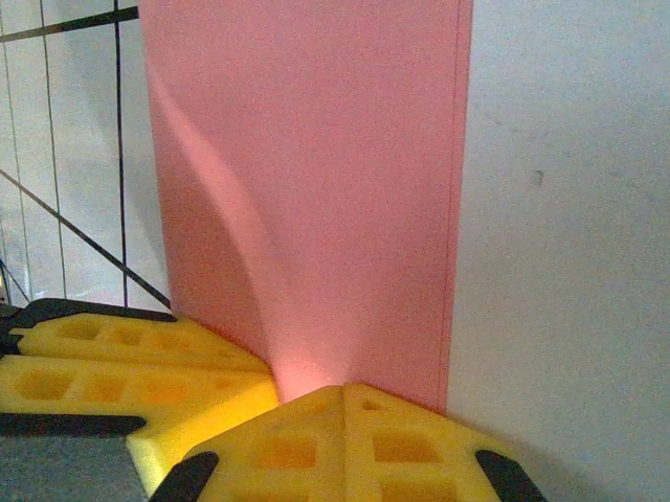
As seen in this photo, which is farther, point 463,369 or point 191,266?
point 191,266

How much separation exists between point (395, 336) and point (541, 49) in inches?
2.06

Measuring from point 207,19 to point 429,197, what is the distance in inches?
3.05

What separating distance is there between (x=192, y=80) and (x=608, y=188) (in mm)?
105

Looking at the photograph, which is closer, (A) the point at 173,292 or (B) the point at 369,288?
(B) the point at 369,288

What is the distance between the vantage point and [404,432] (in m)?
0.070

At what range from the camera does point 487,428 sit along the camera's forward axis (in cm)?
6.9

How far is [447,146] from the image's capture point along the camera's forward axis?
0.219 feet

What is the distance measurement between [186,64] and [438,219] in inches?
3.44

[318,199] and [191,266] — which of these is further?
[191,266]

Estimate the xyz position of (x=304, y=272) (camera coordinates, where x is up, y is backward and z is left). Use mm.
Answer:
(-4, -96, 7)

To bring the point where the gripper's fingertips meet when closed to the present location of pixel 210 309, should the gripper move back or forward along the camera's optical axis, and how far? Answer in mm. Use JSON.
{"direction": "forward", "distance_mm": 33}

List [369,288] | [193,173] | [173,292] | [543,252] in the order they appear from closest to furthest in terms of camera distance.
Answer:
[543,252], [369,288], [193,173], [173,292]

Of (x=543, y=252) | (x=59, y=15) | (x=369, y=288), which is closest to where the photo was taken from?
(x=543, y=252)

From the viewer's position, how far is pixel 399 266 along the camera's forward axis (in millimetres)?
77

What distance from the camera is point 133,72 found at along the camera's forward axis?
5.45 inches

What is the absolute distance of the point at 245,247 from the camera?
0.360ft

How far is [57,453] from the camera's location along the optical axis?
7.4 cm

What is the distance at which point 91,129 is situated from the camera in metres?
0.173

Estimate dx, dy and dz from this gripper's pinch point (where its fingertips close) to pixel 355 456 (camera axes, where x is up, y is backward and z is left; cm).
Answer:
(0.4, 3.1, -0.1)

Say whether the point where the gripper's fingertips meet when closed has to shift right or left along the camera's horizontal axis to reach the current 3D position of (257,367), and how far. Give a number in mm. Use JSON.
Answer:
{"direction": "left", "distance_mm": 23}

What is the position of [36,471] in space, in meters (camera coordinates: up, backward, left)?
(-0.039, -0.074, 0.054)

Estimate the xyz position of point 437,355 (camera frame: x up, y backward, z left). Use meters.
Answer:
(-0.018, -0.074, -0.018)

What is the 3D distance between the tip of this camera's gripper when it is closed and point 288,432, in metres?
0.025

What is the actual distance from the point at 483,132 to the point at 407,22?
2.3 centimetres

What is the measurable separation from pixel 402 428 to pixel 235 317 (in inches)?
2.48

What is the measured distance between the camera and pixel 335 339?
91mm
